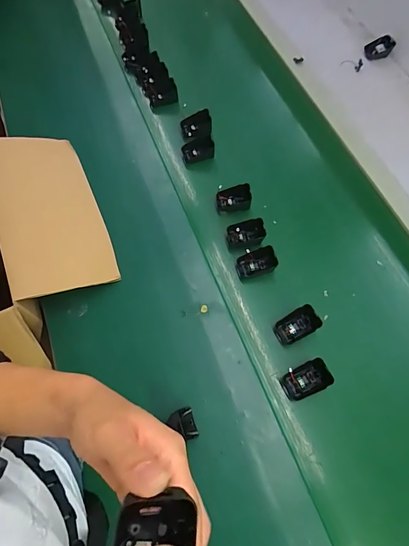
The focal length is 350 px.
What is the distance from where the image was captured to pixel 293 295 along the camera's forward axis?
2.087 feet

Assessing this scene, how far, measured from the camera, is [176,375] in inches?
21.83

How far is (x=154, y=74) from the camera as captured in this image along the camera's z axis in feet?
2.62

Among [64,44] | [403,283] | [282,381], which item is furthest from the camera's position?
[64,44]

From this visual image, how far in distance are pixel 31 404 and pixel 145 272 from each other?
1.246 ft

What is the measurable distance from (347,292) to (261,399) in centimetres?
25.3

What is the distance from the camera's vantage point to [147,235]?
2.229ft

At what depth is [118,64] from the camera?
868 mm

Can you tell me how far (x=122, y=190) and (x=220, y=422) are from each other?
0.50m

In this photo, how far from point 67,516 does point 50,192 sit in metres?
0.54

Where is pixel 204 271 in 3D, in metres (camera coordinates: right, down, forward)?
(0.000, -0.003, 0.636)

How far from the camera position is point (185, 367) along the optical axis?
1.838 ft

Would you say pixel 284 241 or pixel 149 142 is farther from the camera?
pixel 149 142

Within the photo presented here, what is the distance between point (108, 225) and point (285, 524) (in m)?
0.59

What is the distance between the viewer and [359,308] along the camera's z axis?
62.9 cm

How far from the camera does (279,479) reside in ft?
1.64

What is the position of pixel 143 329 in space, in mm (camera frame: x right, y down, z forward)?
(-103, 96, 587)

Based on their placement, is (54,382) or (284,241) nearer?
(54,382)

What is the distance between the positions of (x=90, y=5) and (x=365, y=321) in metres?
1.07

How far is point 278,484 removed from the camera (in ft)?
1.64

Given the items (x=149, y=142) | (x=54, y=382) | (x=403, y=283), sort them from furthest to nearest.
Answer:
(x=149, y=142), (x=403, y=283), (x=54, y=382)

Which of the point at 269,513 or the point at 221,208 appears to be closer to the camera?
the point at 269,513

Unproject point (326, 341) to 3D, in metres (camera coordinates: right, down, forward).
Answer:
(0.215, 0.120, 0.618)
